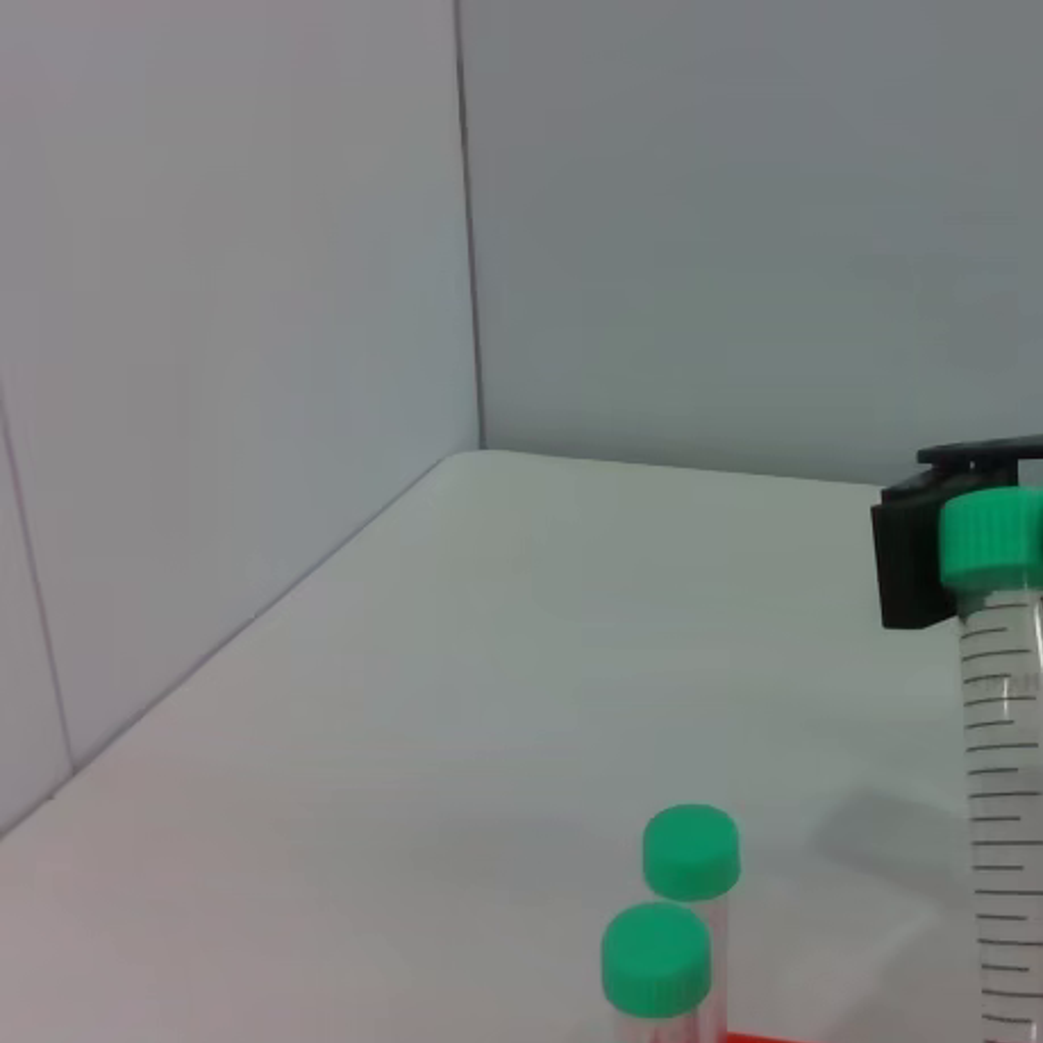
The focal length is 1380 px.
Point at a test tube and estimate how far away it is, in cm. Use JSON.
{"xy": [660, 944], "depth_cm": 26.2}
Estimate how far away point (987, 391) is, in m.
0.795
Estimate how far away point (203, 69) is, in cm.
55.0
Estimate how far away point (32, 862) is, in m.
0.471
